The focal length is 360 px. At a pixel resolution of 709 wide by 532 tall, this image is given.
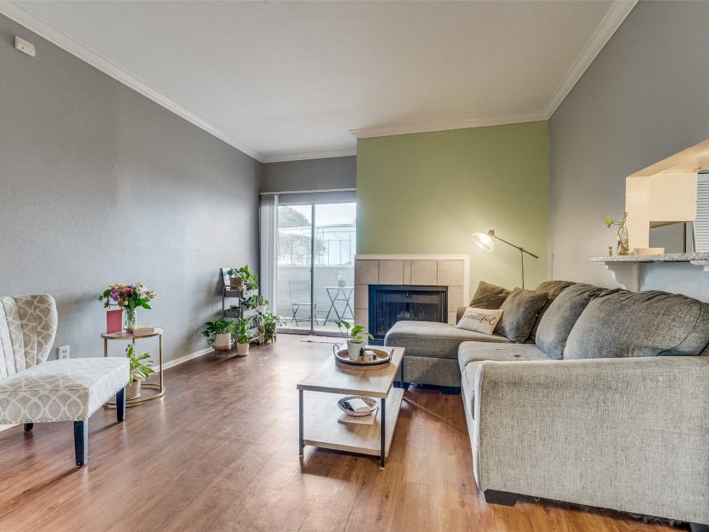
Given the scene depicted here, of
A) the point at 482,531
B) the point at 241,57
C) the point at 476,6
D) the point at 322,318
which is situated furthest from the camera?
the point at 322,318

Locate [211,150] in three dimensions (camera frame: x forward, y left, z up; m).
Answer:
(4.31, 1.75, 1.41)

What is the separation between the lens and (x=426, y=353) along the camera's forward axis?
118 inches

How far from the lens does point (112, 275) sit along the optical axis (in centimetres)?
301

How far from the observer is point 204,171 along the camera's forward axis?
4191 mm

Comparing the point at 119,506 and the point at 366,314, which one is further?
the point at 366,314

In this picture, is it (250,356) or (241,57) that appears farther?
(250,356)

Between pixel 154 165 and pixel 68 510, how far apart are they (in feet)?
9.52

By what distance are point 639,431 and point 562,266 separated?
92.3 inches

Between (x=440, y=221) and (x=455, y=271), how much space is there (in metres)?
0.63

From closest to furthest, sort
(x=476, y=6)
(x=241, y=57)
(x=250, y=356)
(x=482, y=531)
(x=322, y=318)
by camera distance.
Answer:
(x=482, y=531)
(x=476, y=6)
(x=241, y=57)
(x=250, y=356)
(x=322, y=318)

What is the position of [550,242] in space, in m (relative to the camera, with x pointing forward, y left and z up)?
(3.93, -2.12, 0.26)

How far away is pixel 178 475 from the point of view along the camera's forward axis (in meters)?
1.79

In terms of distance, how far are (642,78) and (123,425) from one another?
387cm

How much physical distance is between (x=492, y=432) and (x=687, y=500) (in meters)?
0.72

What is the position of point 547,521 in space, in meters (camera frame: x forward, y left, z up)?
(1.52, -0.81, -1.07)

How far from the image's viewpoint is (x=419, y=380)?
2.99 m

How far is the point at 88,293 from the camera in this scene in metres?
2.79

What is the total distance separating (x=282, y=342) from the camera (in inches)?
193

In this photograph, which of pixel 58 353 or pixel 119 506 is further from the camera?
pixel 58 353

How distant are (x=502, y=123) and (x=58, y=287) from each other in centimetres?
451

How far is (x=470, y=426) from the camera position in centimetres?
202

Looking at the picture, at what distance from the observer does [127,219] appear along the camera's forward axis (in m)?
3.16
